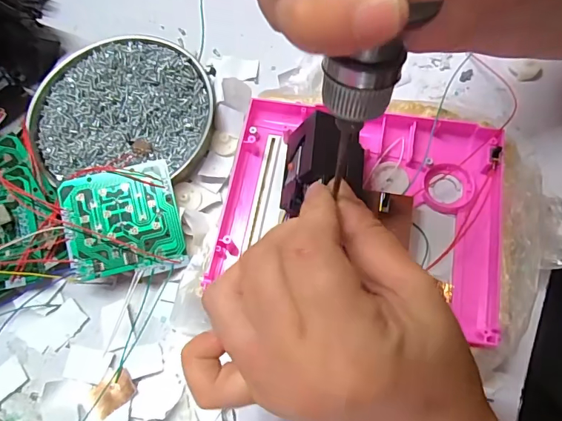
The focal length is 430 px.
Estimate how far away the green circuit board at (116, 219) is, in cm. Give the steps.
Opposite edges: (65, 234), (179, 210)
Physical size: about 7.6 cm
Size in pixels = sqrt((179 - 65)^2 + (234 - 210)^2) = 116 px
Distance from the camera = focal length * physical size / size in pixels = 430 * 7.6 / 116 = 28.2 cm
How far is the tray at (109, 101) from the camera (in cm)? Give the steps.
Opposite edges: (28, 109), (215, 109)
Physical size: about 14.2 cm
Size in pixels = 215 - 28 = 187 px
Distance from the camera = focal length * physical size / size in pixels = 430 * 14.2 / 187 = 32.7 cm
